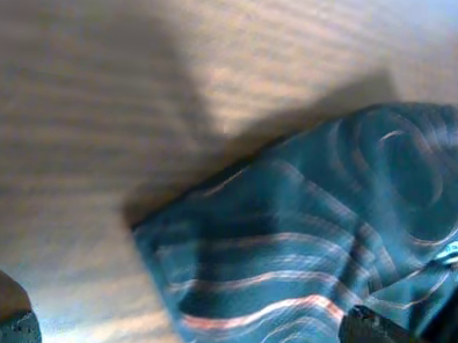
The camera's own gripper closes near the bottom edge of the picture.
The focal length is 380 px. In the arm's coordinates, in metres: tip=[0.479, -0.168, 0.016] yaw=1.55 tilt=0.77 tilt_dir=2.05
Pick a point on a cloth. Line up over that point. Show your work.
Cloth: at (324, 221)
Going straight down, the gripper lands at: (129, 295)
Gap right in the picture ≈ 0.061 m
Gap up in the picture ≈ 0.020 m
Picture right, in the arm's axes = (cos(yaw), sin(yaw)) = (cos(1.55), sin(1.55)) = (0.021, 1.000)
Picture up, in the arm's axes = (-sin(yaw), cos(yaw)) = (-1.000, 0.021)
Move = gap right · picture right + gap up · picture up = 0.061 · (0.021, 1.000) + 0.020 · (-1.000, 0.021) = (-0.019, 0.061) m
New position = tip + move = (0.479, -0.168) + (-0.019, 0.061) = (0.460, -0.107) m
Length of the move = √((-0.019)² + 0.061²) = 0.064 m
Lined up to begin with (within 0.02 m)? 0.064 ≥ 0.02, so no
